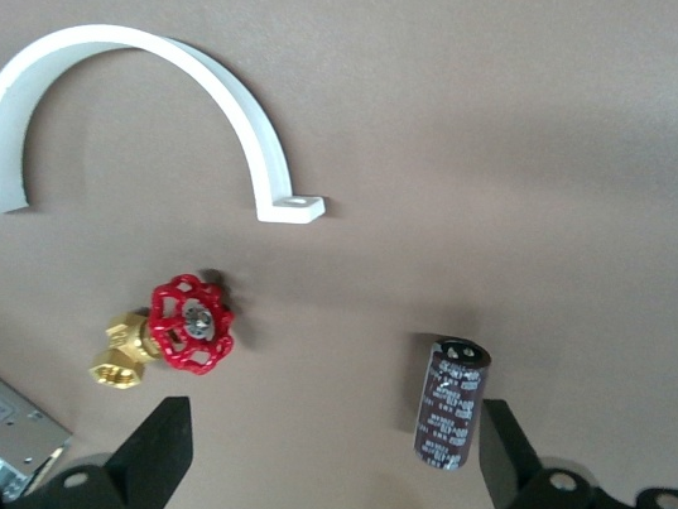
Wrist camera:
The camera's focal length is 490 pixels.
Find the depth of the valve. 24.4 cm
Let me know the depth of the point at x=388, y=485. 29.8 cm
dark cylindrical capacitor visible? yes
